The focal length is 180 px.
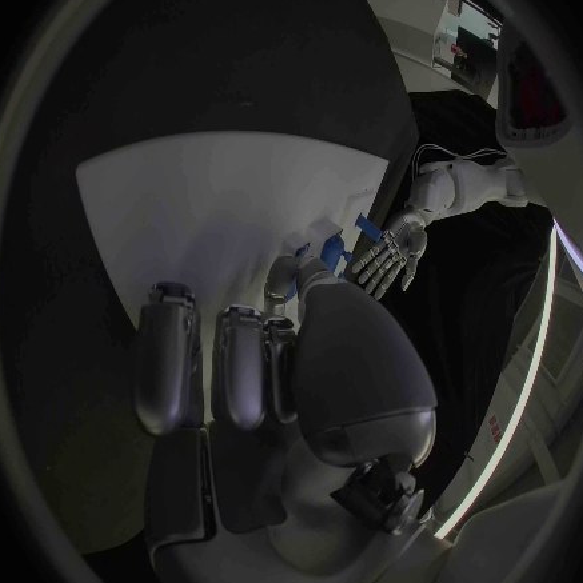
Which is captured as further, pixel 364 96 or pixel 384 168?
pixel 384 168

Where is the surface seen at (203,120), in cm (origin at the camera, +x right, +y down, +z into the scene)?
(-3.4, -5.2, 5.3)

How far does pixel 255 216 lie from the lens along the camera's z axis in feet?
0.338

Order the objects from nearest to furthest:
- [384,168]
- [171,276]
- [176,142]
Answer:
[176,142]
[171,276]
[384,168]

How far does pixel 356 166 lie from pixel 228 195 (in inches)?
6.19

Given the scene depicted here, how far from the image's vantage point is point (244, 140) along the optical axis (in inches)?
2.83

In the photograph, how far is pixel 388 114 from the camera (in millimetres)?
179

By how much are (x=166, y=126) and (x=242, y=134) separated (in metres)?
0.035

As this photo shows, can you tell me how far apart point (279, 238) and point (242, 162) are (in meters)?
0.060

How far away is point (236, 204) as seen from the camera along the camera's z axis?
0.289 feet

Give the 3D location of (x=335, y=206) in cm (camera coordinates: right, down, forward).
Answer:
(4.7, -7.3, 18.1)

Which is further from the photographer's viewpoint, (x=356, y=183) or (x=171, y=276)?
(x=356, y=183)

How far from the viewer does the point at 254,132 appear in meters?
0.073

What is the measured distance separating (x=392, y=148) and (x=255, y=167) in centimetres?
31.0

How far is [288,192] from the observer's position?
0.115 m

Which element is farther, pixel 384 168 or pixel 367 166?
pixel 384 168

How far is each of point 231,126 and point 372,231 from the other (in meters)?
0.229

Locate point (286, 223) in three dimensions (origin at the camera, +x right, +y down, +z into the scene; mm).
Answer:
(-4, -40, 130)

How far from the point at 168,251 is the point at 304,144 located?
0.309 ft

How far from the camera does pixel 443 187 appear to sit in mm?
302

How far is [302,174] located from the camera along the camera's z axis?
0.379 feet

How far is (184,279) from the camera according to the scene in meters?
0.083

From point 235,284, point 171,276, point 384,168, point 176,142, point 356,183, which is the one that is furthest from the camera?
point 384,168
